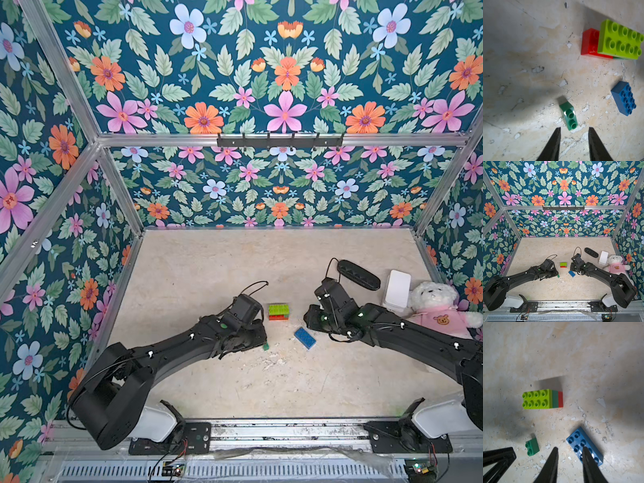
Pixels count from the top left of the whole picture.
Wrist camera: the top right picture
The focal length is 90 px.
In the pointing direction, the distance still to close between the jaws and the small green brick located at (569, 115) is 2.6 centimetres.
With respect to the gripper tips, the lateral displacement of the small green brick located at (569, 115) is 0.9 centimetres left.
